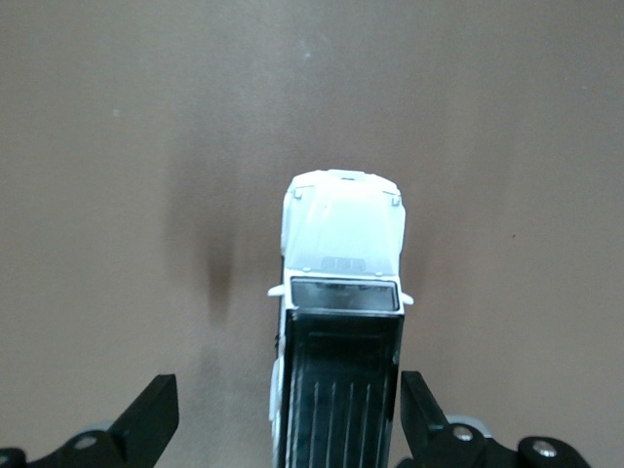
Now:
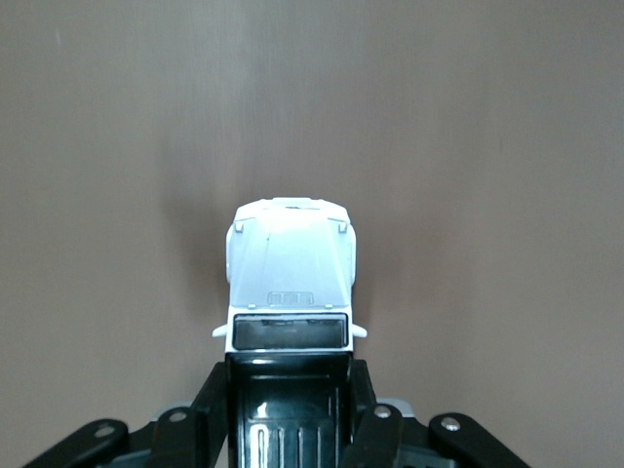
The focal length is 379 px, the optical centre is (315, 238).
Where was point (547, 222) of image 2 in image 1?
[550, 316]
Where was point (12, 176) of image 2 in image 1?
[60, 238]
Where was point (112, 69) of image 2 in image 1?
[159, 148]
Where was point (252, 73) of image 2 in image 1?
[287, 160]
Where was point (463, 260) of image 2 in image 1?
[467, 345]
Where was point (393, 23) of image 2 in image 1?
[424, 124]
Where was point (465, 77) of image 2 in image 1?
[486, 178]
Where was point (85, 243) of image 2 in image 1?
[121, 302]
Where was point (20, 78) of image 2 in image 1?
[76, 150]
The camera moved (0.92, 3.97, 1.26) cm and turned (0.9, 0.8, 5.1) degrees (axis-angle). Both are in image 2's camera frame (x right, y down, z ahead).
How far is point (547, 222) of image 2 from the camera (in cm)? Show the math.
In image 1: (550, 316)
Lens distortion: small
With the camera's turn undone = (550, 316) rotated by (-0.9, -0.8, -5.1) degrees = (550, 301)
Disparity in y = 301 - 222 = 79 px
Pixels from centre = 301 - 238 = 63 px
Depth = (focal length × move down - pixels from centre × move ahead) / disparity = (379 × 3.97 - 63 × 1.26) / 79 = (1504.63 - 79.38) / 79 = 1425.25 / 79 = 18.0 cm
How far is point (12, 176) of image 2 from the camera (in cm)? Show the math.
In image 1: (60, 238)
Lens distortion: small
With the camera's turn undone = (60, 238) rotated by (-0.9, -0.8, -5.1) degrees = (53, 267)
Disparity in y = 267 - 176 = 91 px
Pixels from centre = 267 - 238 = 29 px
Depth = (focal length × move down - pixels from centre × move ahead) / disparity = (379 × 3.97 - 29 × 1.26) / 91 = (1504.63 - 36.54) / 91 = 1468.09 / 91 = 16.1 cm
